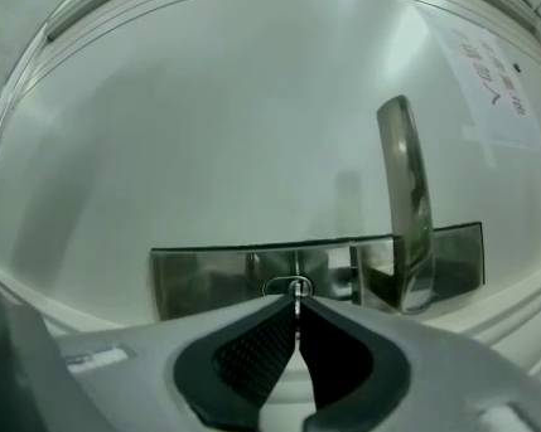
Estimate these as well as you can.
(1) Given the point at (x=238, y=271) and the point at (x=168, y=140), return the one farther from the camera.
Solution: the point at (x=168, y=140)
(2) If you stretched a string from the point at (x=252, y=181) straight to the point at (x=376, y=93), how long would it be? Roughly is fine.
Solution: 158 mm
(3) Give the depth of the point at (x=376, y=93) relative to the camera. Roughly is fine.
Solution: 154 mm
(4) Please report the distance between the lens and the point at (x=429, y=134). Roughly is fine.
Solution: 142 mm
